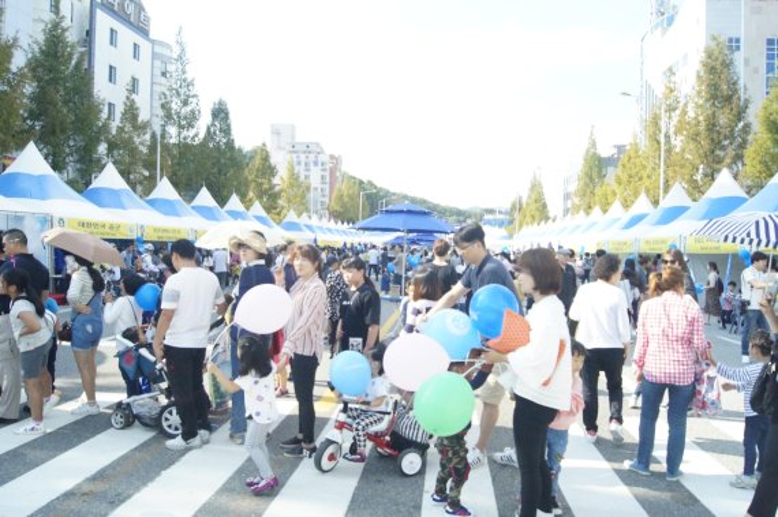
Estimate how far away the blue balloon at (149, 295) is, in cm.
695.3
